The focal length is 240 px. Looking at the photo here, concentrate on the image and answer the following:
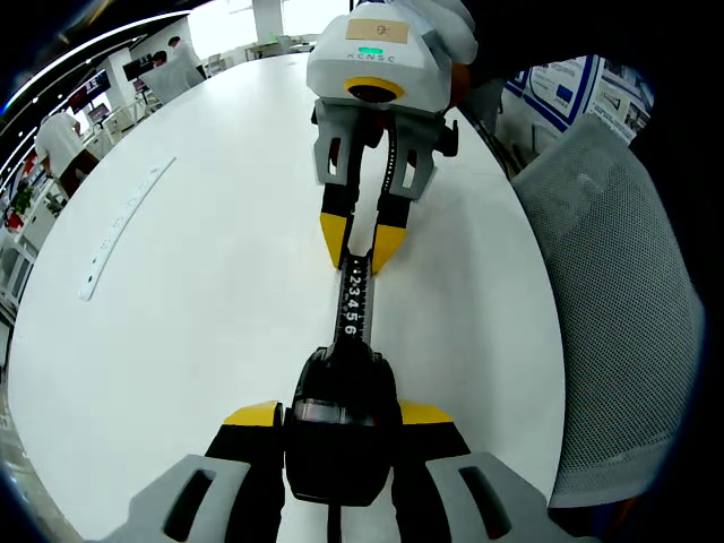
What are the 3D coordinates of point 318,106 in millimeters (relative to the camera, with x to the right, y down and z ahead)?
(-22, -131, 138)

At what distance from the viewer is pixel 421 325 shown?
0.596 ft

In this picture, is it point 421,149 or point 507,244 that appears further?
point 507,244

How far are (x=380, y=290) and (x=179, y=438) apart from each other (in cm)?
21.6

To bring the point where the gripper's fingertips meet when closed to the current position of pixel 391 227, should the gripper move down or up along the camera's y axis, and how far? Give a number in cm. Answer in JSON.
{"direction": "up", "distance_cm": 10.1}

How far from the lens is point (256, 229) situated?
0.23m

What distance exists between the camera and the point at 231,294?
192 millimetres

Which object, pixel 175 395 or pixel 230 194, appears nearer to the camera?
pixel 175 395

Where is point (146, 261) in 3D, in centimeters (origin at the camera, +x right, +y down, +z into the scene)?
(-24.2, -3.0, 21.0)

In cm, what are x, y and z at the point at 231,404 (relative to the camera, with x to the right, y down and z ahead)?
(-8.9, 8.9, 15.0)

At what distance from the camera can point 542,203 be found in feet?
0.76

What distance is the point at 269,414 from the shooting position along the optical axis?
84 mm

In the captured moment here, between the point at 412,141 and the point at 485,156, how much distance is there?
0.929 ft

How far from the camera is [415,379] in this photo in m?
0.16

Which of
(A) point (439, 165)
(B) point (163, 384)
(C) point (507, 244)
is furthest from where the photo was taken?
(A) point (439, 165)

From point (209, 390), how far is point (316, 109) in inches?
9.01

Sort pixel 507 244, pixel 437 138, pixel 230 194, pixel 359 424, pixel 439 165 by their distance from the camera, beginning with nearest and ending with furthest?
pixel 359 424 < pixel 437 138 < pixel 507 244 < pixel 230 194 < pixel 439 165

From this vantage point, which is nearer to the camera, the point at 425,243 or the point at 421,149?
the point at 421,149

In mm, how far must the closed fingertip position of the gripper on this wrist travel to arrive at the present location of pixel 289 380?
66

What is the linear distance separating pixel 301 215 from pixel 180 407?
0.21 metres

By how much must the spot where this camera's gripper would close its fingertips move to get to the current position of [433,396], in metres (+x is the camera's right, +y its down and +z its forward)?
(0.059, 0.022, 0.040)

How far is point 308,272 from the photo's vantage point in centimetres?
20.3

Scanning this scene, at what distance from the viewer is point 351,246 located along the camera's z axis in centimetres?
21.6

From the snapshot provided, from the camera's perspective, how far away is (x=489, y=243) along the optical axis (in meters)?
0.22

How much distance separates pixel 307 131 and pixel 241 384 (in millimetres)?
363

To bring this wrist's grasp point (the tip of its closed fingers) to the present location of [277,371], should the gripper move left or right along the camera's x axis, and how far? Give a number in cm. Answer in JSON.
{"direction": "left", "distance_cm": 5.6}

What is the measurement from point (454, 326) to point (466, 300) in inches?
1.13
